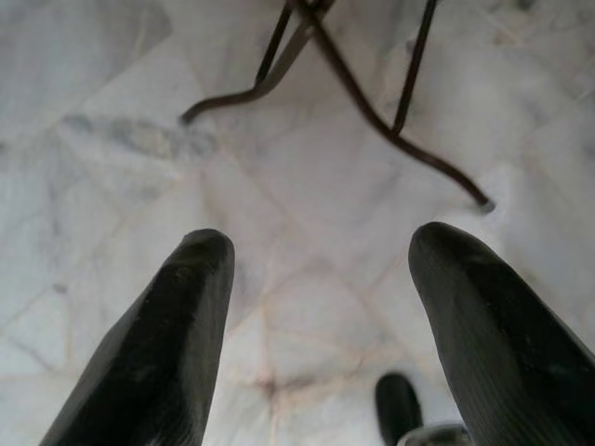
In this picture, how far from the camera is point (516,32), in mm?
818 millimeters
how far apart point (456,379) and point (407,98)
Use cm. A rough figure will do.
63 centimeters
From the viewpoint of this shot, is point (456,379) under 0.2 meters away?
Yes
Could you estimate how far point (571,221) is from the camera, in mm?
670 millimeters
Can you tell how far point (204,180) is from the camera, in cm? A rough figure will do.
75 centimeters
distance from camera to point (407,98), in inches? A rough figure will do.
25 inches
